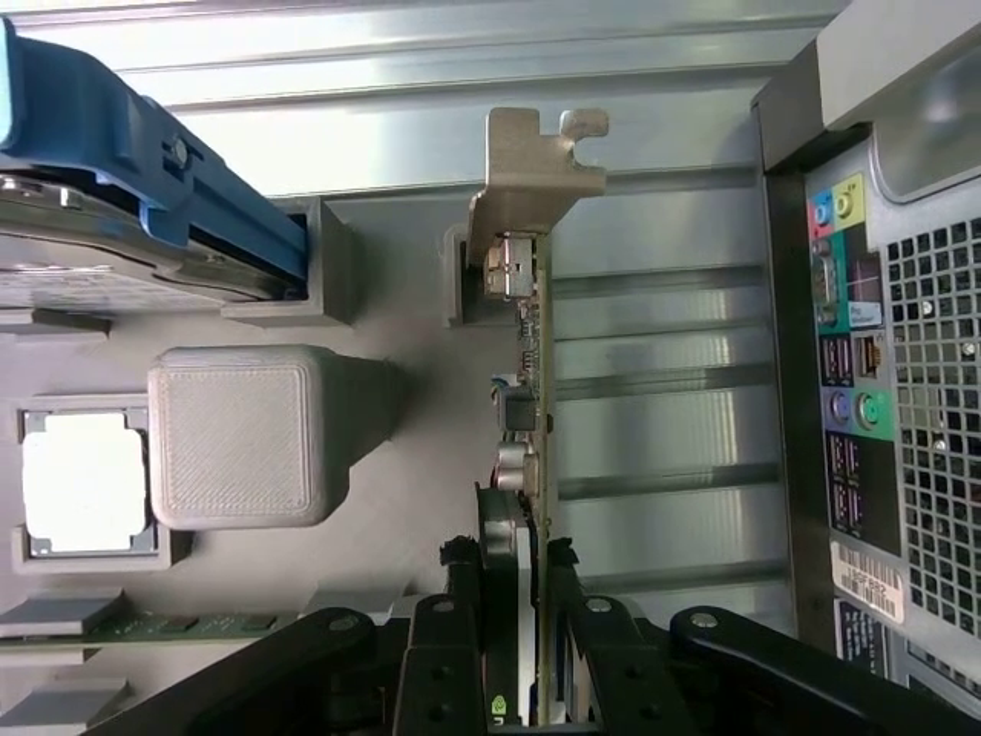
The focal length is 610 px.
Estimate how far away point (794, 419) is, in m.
0.223
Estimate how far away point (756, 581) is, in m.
0.241
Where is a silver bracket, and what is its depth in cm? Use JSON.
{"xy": [537, 180], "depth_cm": 11.1}
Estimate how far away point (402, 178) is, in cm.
23.9
